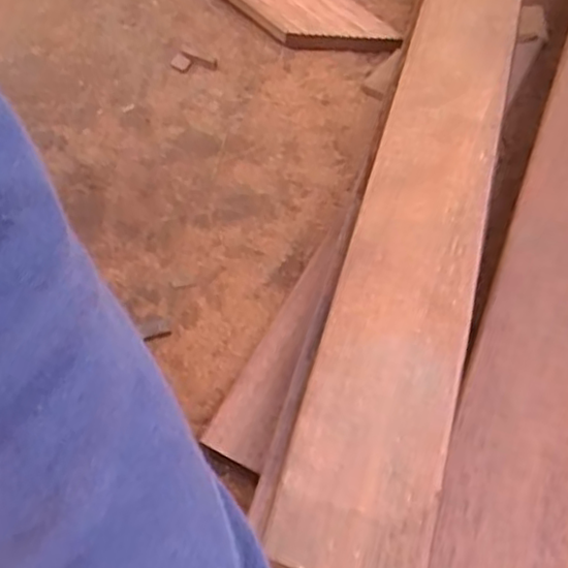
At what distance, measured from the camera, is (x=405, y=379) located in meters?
0.439

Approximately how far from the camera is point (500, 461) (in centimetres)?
43.4

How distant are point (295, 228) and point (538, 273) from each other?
8.11 inches

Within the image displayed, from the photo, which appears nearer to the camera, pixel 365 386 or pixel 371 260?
pixel 365 386

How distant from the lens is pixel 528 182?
0.557 metres

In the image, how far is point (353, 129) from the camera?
0.676m

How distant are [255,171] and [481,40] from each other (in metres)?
0.231

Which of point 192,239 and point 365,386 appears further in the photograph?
point 192,239

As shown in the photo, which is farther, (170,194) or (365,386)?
(170,194)

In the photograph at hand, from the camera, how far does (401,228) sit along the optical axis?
1.647 feet

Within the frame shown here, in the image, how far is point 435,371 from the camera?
44.3 cm

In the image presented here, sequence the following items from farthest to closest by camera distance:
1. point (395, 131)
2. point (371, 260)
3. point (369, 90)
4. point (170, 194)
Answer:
point (369, 90) > point (170, 194) > point (395, 131) > point (371, 260)

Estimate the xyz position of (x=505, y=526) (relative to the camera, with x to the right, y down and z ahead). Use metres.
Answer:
(0.126, 0.138, 0.417)

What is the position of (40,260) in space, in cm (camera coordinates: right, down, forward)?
(-6.5, -0.6, 18.1)

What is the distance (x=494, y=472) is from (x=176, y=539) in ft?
0.954

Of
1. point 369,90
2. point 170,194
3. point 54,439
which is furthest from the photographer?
point 369,90

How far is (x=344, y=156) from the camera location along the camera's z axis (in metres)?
0.661

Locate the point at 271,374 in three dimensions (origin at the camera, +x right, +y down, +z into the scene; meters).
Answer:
(-0.010, 0.066, 0.519)

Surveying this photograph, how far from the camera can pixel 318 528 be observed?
0.387m

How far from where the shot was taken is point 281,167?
65.8cm

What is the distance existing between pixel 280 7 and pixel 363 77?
0.123 meters

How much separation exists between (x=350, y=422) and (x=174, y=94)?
424 millimetres

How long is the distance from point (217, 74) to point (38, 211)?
0.566 meters
